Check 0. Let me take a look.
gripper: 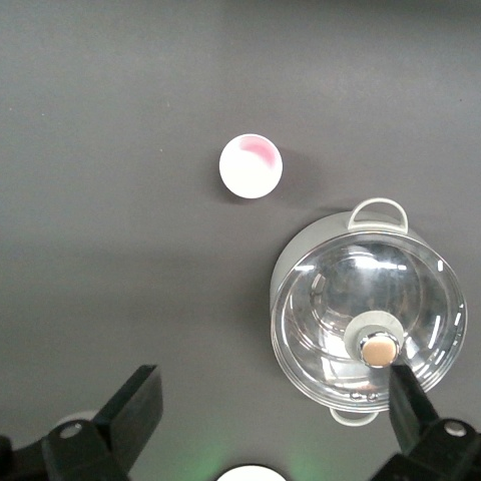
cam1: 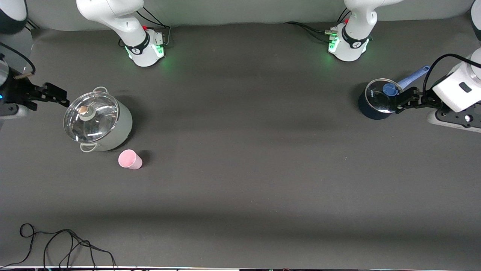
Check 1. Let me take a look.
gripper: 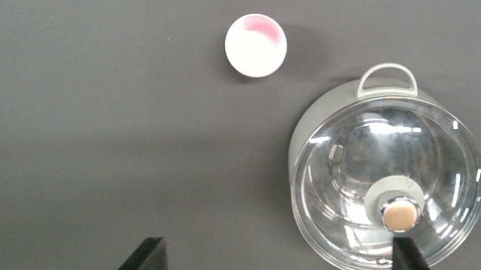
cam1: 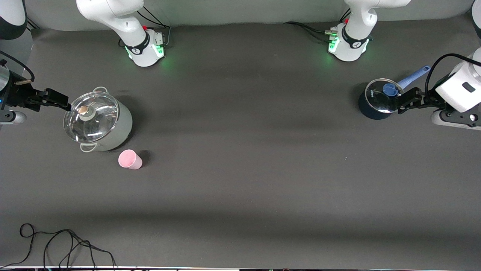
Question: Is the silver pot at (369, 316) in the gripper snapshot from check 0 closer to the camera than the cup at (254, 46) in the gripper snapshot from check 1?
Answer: Yep.

